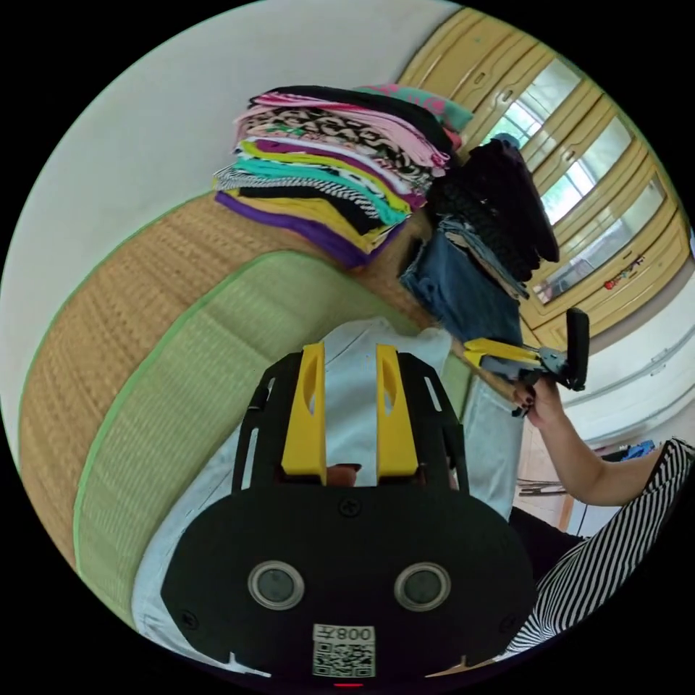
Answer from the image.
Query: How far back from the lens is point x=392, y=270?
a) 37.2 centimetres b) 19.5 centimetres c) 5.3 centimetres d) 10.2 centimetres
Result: a
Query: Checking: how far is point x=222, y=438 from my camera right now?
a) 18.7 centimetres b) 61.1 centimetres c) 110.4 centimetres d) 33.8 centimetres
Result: a
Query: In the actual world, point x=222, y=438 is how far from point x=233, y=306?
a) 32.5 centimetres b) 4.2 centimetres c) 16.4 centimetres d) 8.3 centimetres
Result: c
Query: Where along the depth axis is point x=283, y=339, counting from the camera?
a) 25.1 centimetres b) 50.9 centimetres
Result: a
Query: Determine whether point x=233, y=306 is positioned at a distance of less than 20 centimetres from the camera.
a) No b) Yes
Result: a
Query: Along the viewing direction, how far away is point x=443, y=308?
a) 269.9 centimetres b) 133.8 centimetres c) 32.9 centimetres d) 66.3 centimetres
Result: c
